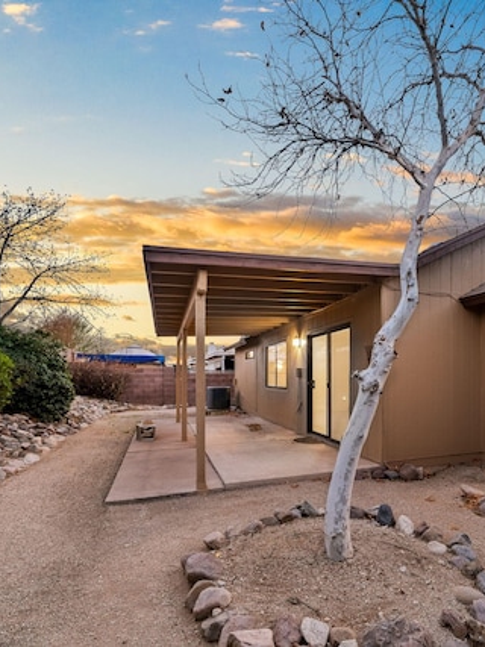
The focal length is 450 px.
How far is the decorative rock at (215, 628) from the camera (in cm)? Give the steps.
Endpoints: (221, 609), (205, 641)
Physical span ≈ 18.6 cm
Span in the image = √((221 − 205)² + (641 − 609)²) = 36 px
Depth = focal length × physical span / span in the image = 450 × 18.6 / 36 = 232.5 cm
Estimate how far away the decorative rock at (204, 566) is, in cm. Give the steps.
Endpoints: (182, 567), (222, 567)
Physical span ≈ 26.5 cm
Span in the image = 222 − 182 = 40 px
Depth = focal length × physical span / span in the image = 450 × 26.5 / 40 = 298.1 cm
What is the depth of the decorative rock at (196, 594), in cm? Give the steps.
Endpoints: (184, 607), (214, 580)
Physical span ≈ 23.5 cm
Span in the image = √((214 − 184)² + (607 − 580)²) = 40 px
Depth = focal length × physical span / span in the image = 450 × 23.5 / 40 = 264.4 cm
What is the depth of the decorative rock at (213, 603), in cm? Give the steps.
Endpoints: (192, 614), (231, 593)
Physical span ≈ 24.9 cm
Span in the image = √((231 − 192)² + (614 − 593)²) = 44 px
Depth = focal length × physical span / span in the image = 450 × 24.9 / 44 = 254.7 cm
